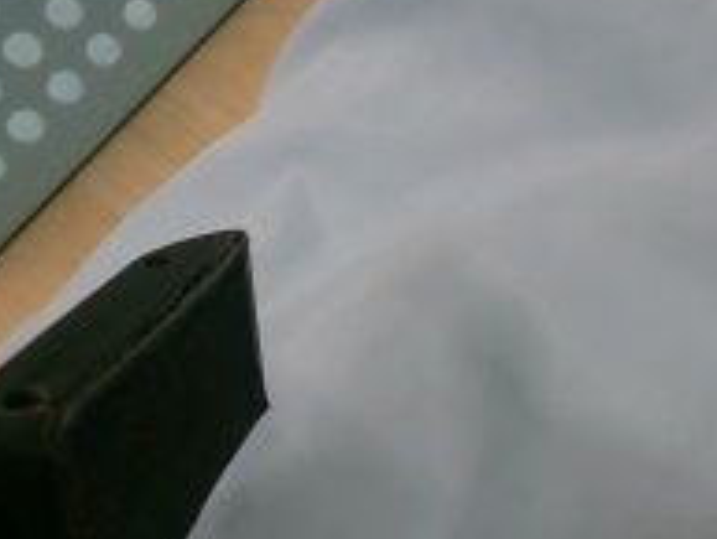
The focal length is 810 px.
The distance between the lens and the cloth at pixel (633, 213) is 9 cm.
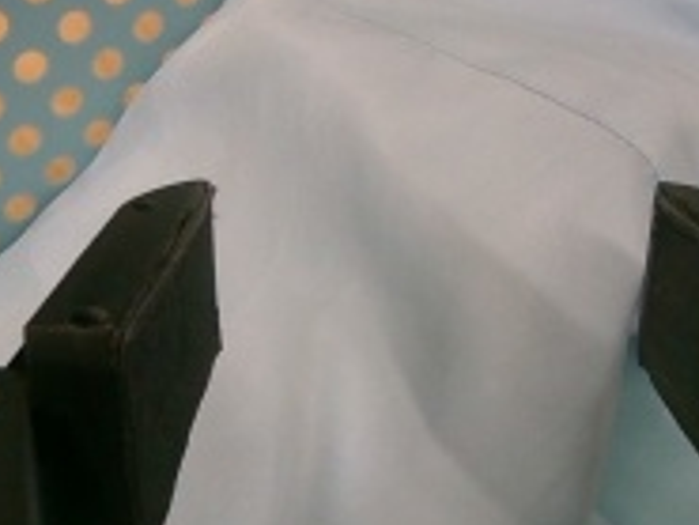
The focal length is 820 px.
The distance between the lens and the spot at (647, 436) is 18 cm.
